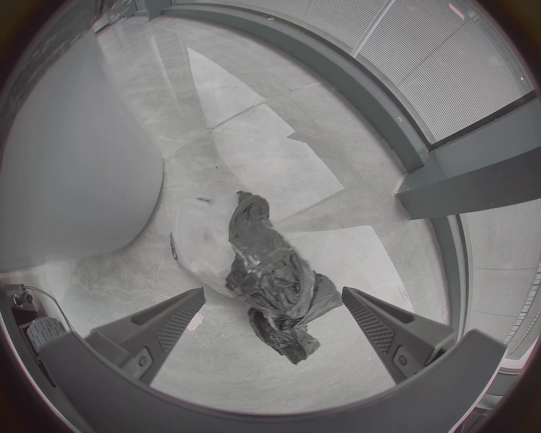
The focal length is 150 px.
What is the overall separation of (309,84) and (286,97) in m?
0.065

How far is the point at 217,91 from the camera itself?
0.570 ft

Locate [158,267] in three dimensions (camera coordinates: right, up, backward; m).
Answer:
(-0.140, -0.062, -0.149)

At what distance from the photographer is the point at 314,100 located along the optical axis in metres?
0.209

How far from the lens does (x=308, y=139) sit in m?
0.196

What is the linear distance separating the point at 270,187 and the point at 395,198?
231 mm

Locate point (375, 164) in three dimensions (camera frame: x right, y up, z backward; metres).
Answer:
(0.185, 0.094, -0.217)

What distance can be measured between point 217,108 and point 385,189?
0.981 ft

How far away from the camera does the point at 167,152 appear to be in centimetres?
16.5

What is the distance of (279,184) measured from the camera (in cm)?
18.2

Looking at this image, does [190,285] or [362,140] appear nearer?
[190,285]

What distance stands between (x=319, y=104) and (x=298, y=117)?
63 millimetres

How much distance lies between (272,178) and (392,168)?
0.799 ft

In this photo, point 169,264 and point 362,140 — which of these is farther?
point 362,140

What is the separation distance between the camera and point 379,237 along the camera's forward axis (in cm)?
19.8

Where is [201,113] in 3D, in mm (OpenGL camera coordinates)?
(-99, 149, -170)

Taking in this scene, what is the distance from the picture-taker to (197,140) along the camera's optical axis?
17.1cm

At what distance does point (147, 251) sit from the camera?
0.149m

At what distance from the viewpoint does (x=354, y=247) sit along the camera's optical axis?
0.190 m

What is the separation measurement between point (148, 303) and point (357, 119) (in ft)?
1.476
